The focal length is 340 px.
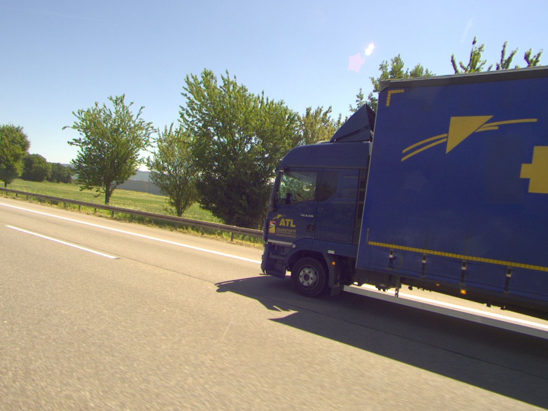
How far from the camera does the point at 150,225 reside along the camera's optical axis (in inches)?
811

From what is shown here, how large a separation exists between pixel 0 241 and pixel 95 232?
442cm

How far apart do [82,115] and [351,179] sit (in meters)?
33.5

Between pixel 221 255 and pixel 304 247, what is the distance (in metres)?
4.95

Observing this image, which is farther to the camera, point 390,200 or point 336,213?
point 336,213

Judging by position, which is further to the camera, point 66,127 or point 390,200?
point 66,127

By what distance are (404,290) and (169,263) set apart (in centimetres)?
557

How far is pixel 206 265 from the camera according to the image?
885 cm

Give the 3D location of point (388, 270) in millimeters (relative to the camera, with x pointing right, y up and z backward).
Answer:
(2142, -1170, -6288)

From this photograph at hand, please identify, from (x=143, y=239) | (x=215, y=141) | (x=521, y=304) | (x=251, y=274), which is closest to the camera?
(x=521, y=304)

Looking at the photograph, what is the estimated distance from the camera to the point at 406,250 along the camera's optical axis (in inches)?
218

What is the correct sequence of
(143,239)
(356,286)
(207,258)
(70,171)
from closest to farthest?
(356,286), (207,258), (143,239), (70,171)

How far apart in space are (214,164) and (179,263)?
16166 mm

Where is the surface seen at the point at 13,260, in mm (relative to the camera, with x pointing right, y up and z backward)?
(-4974, -1019, -6510)

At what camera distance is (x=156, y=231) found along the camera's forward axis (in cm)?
1689

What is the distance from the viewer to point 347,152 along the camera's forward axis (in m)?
6.50

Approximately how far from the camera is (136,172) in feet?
108

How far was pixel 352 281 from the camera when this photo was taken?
20.2 ft

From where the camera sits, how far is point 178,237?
15.1 metres

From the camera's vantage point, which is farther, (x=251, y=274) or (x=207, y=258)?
(x=207, y=258)

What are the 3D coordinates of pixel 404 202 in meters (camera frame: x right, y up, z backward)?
(2.18, 0.05, -5.61)

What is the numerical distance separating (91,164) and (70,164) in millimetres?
3339

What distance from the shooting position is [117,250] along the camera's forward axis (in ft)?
30.5
